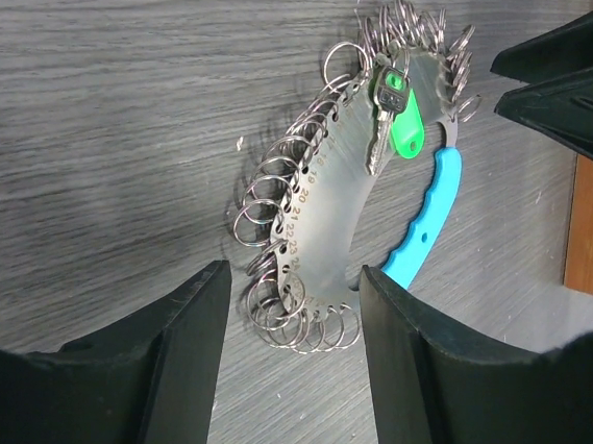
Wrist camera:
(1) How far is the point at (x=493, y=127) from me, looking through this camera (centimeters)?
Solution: ~28.4cm
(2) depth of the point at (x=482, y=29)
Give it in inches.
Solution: ~9.9in
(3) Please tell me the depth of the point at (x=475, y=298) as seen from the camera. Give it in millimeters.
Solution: ~316mm
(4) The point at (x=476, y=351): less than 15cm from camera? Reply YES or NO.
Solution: YES
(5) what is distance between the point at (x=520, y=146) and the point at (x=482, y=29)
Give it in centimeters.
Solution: ~10.6cm
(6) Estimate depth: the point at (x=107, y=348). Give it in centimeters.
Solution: ~7.0cm
